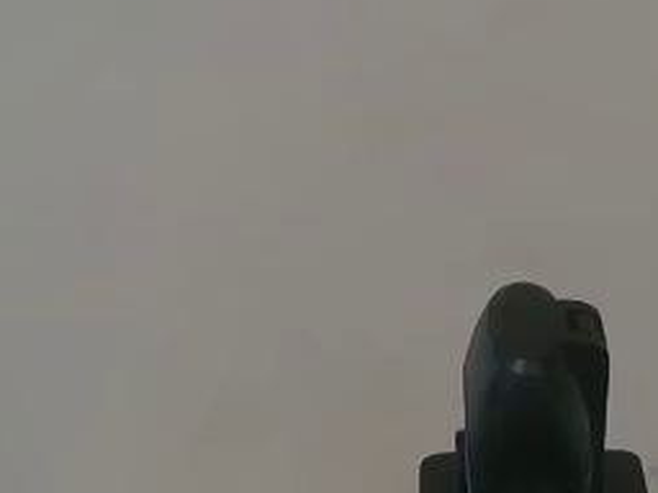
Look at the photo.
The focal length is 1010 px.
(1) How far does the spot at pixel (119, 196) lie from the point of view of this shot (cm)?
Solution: 77.0 cm
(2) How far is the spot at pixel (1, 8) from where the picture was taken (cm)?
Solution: 75.8 cm
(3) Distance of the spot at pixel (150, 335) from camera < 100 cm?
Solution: yes
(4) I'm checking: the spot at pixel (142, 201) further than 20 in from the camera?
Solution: yes
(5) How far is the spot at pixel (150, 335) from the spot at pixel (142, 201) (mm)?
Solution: 109 mm
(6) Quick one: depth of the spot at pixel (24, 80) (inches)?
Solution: 30.4 in
